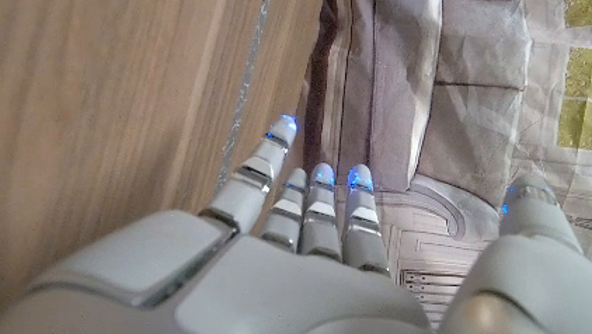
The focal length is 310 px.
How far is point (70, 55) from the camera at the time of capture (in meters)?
0.137

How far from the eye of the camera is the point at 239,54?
28.4cm

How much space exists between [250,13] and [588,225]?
1.981ft

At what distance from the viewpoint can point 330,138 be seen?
0.528m

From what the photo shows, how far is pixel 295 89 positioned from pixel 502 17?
39.0cm

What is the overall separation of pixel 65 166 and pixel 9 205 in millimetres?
23

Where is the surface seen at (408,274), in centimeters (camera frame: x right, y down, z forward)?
(18.1, 15.8, 46.4)

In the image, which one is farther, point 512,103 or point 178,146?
point 512,103

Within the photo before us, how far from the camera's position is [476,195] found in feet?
1.657

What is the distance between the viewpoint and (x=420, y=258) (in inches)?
18.28

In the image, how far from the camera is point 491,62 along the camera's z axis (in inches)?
18.96

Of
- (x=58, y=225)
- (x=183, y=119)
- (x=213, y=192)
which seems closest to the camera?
(x=58, y=225)

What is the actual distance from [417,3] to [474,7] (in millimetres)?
110

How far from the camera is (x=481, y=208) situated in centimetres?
50.2

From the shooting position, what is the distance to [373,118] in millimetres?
511

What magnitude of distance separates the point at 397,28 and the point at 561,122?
318 mm

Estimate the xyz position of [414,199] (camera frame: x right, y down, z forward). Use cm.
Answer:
(20.0, 5.1, 49.1)

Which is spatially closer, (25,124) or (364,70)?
(25,124)

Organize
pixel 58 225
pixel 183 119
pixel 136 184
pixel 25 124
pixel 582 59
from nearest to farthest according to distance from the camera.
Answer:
pixel 25 124 → pixel 58 225 → pixel 136 184 → pixel 183 119 → pixel 582 59

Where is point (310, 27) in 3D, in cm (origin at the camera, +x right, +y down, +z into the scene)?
(3.0, -21.4, 53.4)

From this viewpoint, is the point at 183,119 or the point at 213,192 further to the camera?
the point at 213,192

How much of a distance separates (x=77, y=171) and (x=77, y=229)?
25mm

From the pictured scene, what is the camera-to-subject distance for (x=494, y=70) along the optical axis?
0.481 meters
